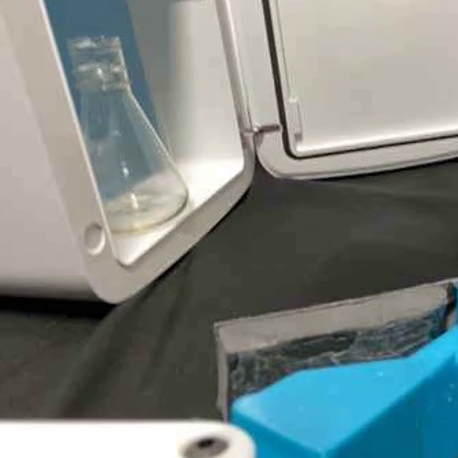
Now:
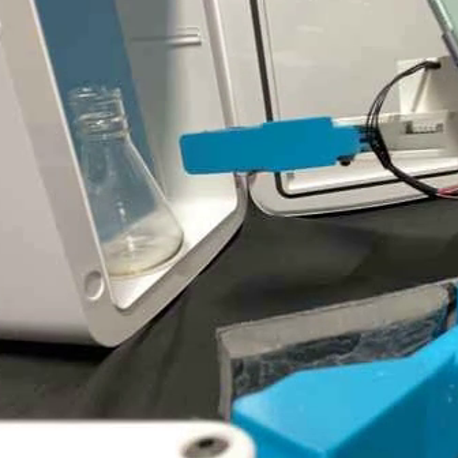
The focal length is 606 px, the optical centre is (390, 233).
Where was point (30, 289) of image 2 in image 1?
[29, 242]
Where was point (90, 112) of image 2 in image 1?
[89, 63]
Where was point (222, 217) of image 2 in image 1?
[229, 178]
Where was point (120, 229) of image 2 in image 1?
[123, 187]
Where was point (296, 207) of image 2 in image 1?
[305, 170]
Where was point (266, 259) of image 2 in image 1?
[273, 220]
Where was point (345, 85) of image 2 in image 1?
[354, 41]
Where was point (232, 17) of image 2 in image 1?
out of view
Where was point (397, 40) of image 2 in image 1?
out of view
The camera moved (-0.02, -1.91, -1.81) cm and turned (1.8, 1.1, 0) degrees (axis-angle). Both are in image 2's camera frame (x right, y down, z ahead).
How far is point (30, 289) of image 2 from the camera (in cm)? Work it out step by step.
In image 1: (29, 242)
Lens distortion: too large to triangulate
Estimated depth ~ 40.4 cm
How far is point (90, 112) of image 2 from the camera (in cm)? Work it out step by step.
In image 1: (89, 63)
Lens distortion: too large to triangulate
Estimated depth ~ 47.0 cm
